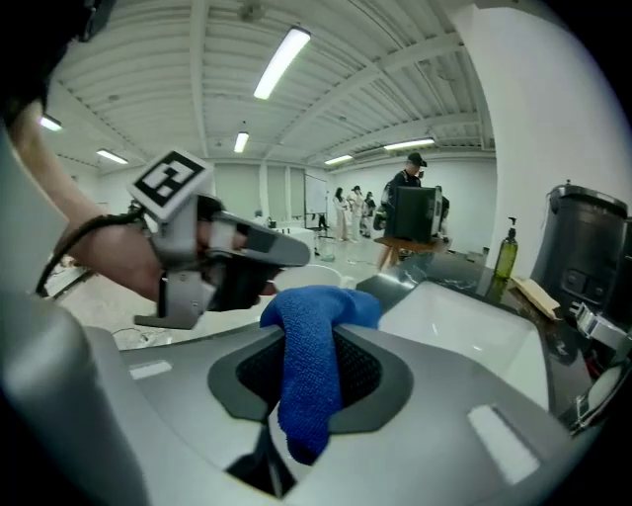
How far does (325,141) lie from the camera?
3.787 m

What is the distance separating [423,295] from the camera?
11.21 inches

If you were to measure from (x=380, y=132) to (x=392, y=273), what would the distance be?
13.687ft

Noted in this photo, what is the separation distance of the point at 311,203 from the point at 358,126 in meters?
2.240

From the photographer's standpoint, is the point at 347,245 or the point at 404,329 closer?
the point at 404,329

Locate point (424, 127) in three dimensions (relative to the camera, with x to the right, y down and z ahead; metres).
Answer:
(2.280, -2.584, 2.188)

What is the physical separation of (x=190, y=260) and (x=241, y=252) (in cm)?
4.3

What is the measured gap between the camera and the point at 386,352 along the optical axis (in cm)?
6.1

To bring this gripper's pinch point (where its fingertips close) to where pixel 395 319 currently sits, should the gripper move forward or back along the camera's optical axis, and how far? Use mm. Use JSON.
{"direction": "forward", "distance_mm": 135}

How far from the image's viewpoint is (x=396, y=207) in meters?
1.327

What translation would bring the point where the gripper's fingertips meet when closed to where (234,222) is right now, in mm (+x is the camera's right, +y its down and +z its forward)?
(-64, -77, 13)

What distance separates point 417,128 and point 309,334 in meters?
4.080

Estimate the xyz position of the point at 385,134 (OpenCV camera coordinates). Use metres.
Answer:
(1.683, -2.793, 2.874)

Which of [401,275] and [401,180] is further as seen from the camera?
[401,180]

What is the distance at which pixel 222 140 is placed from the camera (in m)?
3.048

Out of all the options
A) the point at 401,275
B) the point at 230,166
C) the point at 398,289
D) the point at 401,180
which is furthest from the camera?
the point at 230,166

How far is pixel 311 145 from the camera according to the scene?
13.124 feet

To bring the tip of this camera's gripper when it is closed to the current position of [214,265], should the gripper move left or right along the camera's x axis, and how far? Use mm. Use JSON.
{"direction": "left", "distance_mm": 86}

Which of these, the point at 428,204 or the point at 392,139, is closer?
the point at 428,204

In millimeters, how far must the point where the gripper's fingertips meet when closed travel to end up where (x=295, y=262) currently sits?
68

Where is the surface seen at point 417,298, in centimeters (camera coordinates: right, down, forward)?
(21.9, 10.4, 27.8)

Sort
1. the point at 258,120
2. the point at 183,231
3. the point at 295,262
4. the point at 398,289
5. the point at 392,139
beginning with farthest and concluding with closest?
the point at 392,139, the point at 258,120, the point at 398,289, the point at 295,262, the point at 183,231

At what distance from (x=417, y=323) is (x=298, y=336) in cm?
26.1

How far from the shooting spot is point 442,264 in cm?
40.7

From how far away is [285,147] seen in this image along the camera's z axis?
12.605ft

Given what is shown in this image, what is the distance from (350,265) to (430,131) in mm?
3426

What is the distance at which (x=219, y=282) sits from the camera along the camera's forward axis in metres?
0.131
